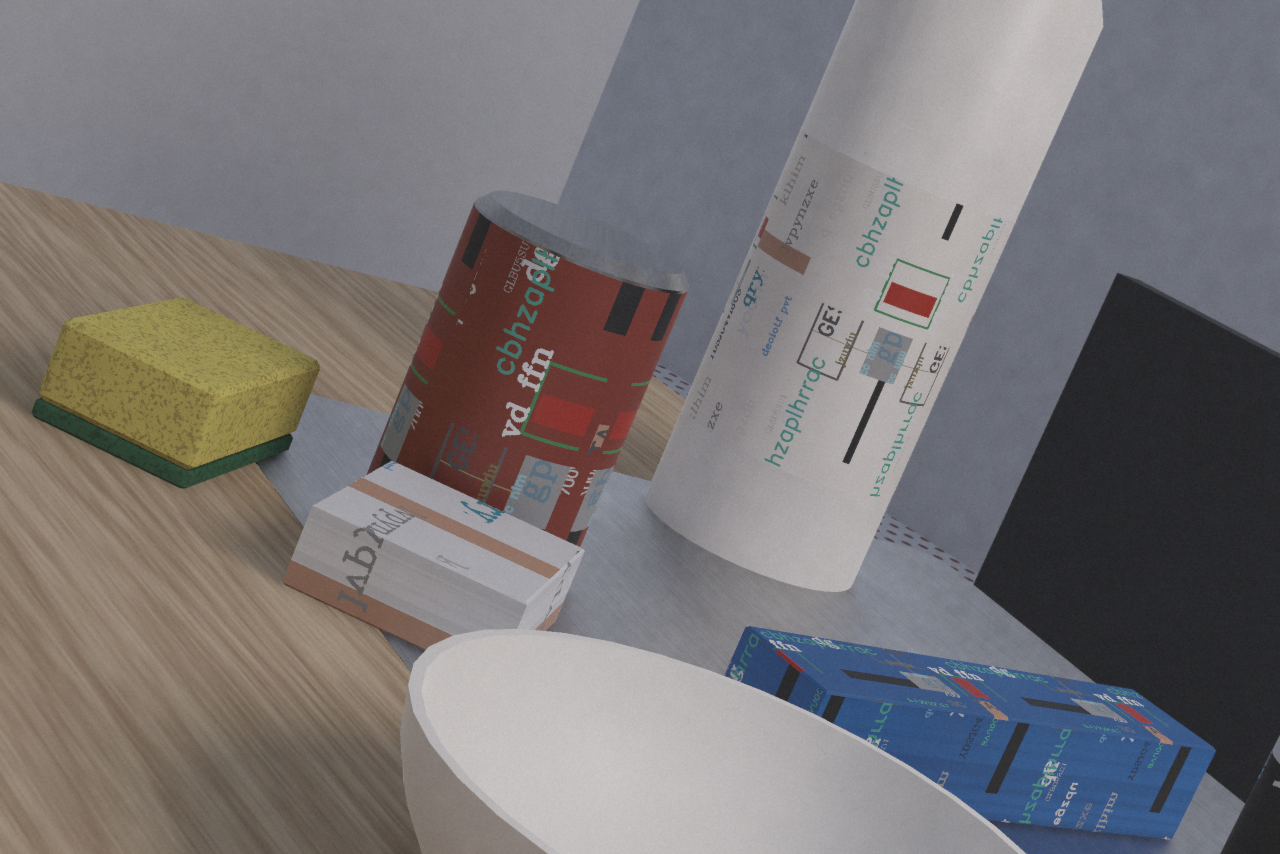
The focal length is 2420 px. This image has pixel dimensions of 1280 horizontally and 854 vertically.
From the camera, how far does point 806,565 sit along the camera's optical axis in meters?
0.905

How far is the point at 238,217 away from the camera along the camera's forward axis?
3.855 ft

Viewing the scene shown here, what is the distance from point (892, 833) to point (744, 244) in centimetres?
511.7

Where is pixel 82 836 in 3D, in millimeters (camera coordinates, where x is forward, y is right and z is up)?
(500, -115, -85)

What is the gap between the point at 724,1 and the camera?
5823mm

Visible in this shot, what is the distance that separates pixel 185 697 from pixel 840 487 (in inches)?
14.34

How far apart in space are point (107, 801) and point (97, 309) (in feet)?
1.296

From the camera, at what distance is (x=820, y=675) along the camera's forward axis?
688 millimetres

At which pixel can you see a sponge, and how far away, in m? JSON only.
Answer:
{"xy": [175, 389], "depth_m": 0.726}

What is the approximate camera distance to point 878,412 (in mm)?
892

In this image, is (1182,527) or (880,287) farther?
(1182,527)

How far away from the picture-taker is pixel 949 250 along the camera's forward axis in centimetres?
87.8

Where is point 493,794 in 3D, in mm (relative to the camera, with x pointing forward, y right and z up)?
(558, -34, -85)

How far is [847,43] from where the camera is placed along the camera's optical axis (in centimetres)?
88.7

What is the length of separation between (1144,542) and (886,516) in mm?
3875

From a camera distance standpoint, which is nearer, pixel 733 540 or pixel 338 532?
pixel 338 532

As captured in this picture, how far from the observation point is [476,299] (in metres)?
0.752

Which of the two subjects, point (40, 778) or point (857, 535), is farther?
point (857, 535)
